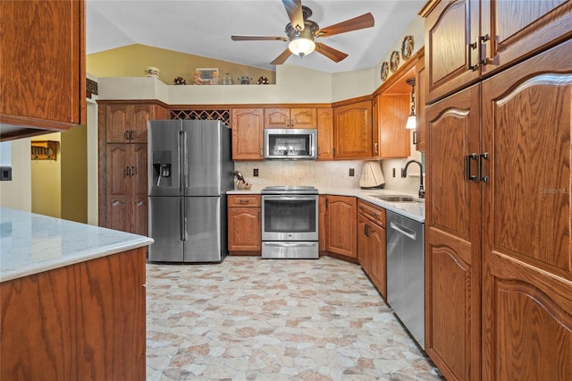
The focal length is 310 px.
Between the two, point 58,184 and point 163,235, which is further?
point 58,184

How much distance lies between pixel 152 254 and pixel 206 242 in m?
0.69

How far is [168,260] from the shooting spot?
3.77 meters

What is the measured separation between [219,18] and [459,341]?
368 cm

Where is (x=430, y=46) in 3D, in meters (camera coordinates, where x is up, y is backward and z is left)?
(0.79, -1.68, -0.79)

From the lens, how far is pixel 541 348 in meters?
0.94

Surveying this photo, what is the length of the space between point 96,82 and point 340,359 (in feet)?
14.2

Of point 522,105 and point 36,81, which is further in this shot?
point 522,105

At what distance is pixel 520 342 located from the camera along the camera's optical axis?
1.03 meters

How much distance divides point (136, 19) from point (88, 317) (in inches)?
158

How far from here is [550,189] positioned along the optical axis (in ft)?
2.97

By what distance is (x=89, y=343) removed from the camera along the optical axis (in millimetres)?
1005

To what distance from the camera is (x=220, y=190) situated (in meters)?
3.80

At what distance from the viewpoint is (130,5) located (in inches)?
138

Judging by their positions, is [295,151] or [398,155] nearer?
[398,155]

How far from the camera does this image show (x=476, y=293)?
4.15ft

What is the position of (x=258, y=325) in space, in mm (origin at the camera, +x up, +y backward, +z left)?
(-973, -2209, 196)

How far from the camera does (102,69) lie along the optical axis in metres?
4.82

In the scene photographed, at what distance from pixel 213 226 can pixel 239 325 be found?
1.76 metres

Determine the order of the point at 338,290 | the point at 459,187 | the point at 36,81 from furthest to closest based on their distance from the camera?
1. the point at 338,290
2. the point at 459,187
3. the point at 36,81

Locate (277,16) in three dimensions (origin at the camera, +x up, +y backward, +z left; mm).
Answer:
(1803, -3189, 88)

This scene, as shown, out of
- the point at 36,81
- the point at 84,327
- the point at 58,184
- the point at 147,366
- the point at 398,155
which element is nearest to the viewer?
the point at 36,81

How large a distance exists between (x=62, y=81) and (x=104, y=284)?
65 centimetres
